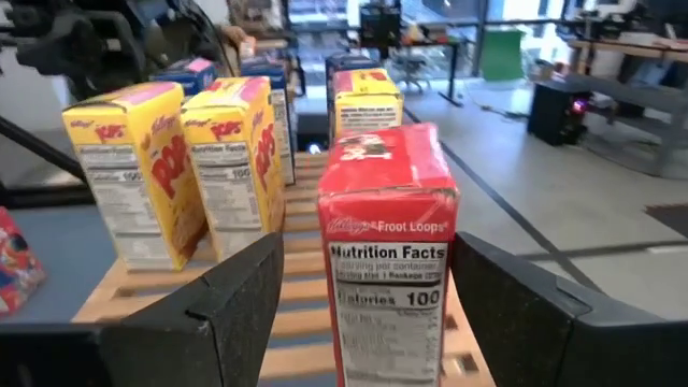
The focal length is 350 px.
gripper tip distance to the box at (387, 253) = 8 mm
